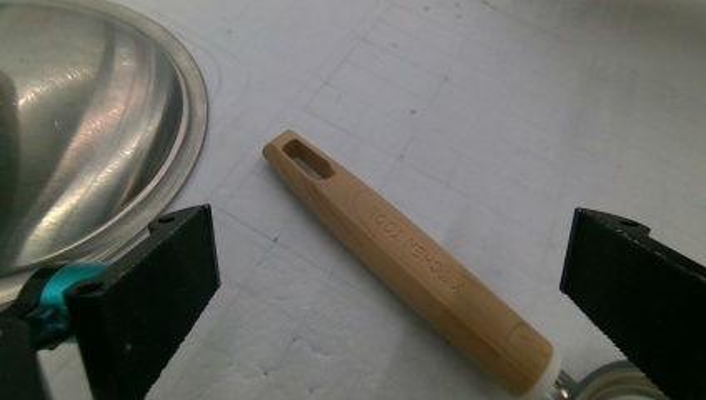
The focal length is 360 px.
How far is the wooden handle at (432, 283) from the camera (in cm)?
11.6
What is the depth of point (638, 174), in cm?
17.7
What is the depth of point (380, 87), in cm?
18.1
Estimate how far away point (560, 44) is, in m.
0.222
